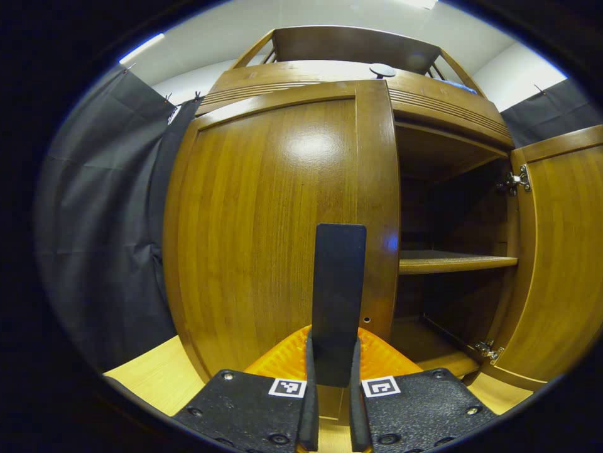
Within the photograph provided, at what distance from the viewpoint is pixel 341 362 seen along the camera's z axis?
3.75 inches

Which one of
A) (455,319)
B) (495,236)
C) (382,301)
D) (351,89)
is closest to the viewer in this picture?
(382,301)

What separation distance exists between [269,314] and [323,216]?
109 millimetres

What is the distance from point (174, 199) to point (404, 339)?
607mm

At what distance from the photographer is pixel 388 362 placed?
7.3cm

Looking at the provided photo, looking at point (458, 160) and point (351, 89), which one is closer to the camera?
point (351, 89)

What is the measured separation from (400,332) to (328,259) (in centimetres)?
54.8

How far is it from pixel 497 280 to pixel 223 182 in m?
0.455

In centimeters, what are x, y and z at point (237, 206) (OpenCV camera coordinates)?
(-6.0, -2.1, 18.0)

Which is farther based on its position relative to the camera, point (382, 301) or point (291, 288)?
point (291, 288)

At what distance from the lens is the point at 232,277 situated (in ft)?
0.584

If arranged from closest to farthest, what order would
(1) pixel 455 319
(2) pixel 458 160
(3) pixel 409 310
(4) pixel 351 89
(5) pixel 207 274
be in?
(4) pixel 351 89 → (5) pixel 207 274 → (2) pixel 458 160 → (1) pixel 455 319 → (3) pixel 409 310

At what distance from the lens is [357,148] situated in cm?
14.0

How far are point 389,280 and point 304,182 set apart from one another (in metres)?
0.105

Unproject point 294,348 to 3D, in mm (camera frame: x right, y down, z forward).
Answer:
(-7, 81, 98)

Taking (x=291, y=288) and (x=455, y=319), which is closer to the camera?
(x=291, y=288)

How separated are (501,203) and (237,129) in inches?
16.78

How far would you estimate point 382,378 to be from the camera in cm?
5.8

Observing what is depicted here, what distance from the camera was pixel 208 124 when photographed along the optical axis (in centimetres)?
20.8

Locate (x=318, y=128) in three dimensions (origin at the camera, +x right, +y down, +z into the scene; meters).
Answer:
(0.011, -0.096, 0.155)

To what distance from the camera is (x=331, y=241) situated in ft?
0.343

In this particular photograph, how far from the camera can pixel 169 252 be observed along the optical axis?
21.0 centimetres

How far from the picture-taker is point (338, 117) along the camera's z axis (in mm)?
149
